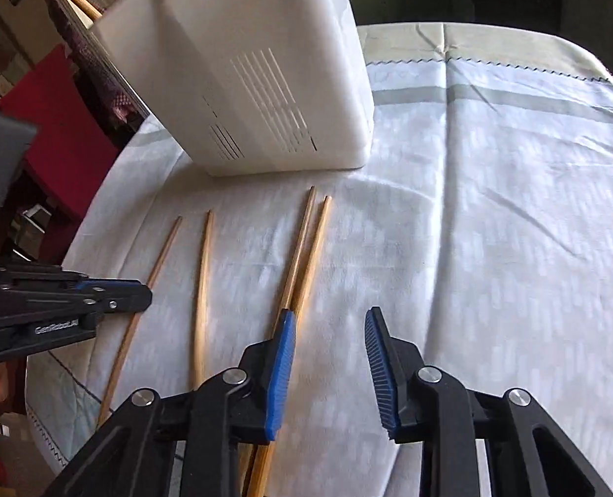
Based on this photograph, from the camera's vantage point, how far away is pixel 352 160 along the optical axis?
18.3 centimetres

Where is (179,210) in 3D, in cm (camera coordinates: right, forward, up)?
(-10.4, 23.3, 3.1)

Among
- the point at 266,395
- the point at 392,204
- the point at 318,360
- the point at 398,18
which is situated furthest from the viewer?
the point at 398,18

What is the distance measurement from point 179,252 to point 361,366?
0.495 ft

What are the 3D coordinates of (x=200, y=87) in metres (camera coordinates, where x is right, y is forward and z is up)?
(-0.061, 0.147, 0.091)

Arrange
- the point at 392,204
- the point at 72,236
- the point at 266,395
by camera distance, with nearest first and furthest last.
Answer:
the point at 266,395
the point at 392,204
the point at 72,236

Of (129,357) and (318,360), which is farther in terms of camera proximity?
(129,357)

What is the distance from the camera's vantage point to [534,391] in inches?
3.83

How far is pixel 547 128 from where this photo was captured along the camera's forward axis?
0.507 feet

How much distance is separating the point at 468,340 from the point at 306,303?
8.5 centimetres

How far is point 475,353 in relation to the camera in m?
0.117

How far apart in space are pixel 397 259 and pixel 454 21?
1.832 m

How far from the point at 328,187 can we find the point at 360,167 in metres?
0.025

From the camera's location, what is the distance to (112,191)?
0.303 metres

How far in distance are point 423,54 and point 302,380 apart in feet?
0.967

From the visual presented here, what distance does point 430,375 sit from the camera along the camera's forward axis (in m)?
0.073

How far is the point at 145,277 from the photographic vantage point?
0.213 metres

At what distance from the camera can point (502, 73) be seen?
7.63 inches

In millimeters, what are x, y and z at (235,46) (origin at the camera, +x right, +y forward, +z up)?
(-35, 118, 96)

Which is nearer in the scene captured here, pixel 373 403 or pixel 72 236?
pixel 373 403

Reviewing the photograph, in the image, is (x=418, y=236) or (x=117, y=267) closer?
(x=418, y=236)

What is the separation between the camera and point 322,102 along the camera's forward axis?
144 millimetres

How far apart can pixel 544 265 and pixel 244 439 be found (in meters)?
0.154
